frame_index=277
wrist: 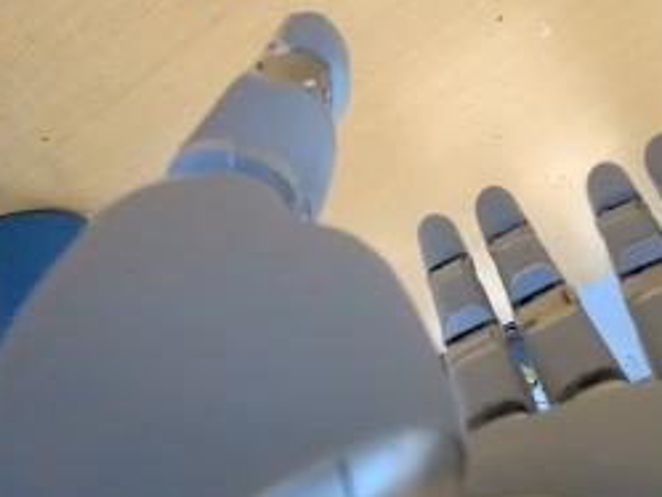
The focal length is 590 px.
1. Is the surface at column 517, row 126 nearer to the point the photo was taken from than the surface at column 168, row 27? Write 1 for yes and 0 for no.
0
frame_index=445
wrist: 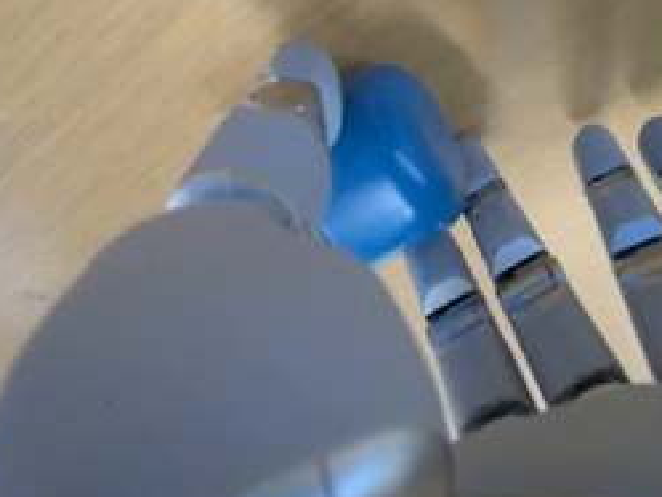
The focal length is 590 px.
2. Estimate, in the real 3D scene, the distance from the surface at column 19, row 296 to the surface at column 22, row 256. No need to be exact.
25 millimeters
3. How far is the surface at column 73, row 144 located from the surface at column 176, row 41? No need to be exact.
46 millimeters
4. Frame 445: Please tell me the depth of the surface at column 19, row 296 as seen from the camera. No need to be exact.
229 millimeters
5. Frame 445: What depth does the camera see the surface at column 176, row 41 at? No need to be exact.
143 millimeters
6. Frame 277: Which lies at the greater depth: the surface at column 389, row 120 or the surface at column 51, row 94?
the surface at column 389, row 120
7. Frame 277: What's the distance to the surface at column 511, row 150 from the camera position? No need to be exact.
550 millimeters
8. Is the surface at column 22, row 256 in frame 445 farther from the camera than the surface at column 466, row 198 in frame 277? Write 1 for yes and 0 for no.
0
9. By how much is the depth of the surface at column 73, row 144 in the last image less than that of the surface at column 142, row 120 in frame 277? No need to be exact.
196 millimeters
